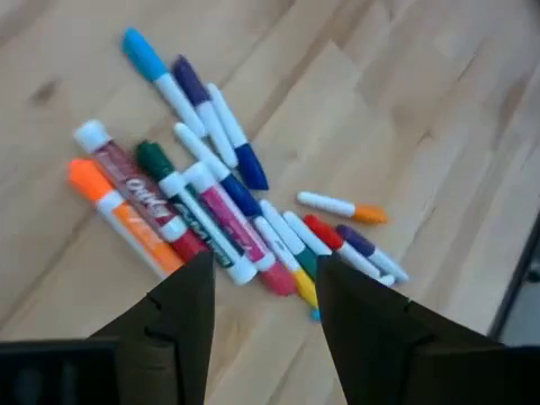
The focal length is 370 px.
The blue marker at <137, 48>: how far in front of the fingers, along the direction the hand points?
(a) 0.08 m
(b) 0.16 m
(b) 0.16 m
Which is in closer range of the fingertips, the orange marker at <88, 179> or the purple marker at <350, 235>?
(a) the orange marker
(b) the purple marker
(a) the orange marker
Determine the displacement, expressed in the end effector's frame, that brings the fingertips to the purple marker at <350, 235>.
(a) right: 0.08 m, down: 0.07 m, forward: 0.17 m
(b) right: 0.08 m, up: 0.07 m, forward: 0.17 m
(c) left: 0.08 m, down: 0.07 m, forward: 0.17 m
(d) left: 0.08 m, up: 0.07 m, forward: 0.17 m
(a) right: 0.08 m, down: 0.07 m, forward: 0.17 m
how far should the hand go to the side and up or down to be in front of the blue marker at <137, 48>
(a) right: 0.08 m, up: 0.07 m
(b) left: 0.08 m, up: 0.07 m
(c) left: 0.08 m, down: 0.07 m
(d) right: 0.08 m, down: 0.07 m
(b) left: 0.08 m, up: 0.07 m
